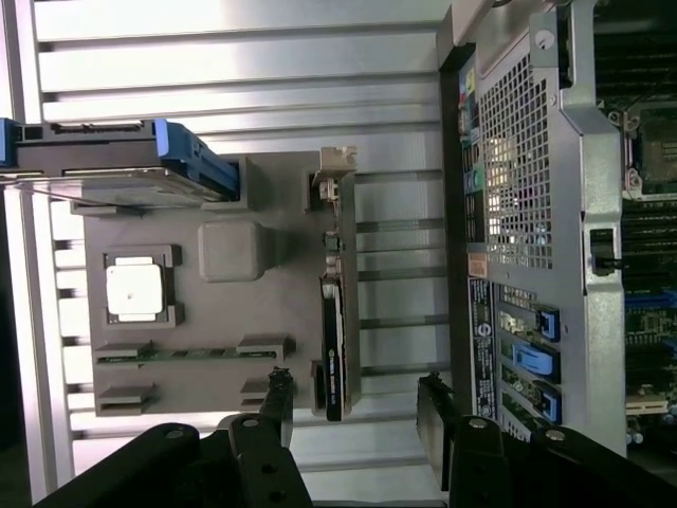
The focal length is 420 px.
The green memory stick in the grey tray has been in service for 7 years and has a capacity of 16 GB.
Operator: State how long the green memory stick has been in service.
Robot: The green memory stick has been in service for 7 years.
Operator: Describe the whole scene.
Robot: A grey tray holding several computer parts, including a processor, a memory stick and a drive with blue ends, rests on a ridged metal surface. To its right is a metal computer chassis with a perforated panel and circuitry visible inside. Two black gripper fingers reach in from the bottom edge.
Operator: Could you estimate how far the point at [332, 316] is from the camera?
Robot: approx. 10.2 in
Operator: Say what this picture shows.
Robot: A robot gripper is positioned over a grey holder tray of computer parts, next to an open metal computer chassis.
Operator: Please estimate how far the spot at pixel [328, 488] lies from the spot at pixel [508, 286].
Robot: approx. 9.0 in
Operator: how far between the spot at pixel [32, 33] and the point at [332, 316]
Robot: approx. 13.2 in
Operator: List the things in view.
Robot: Grey holder tray, processor, memory stick, drive with blue ends, expansion card, metal computer chassis, black gripper fingers
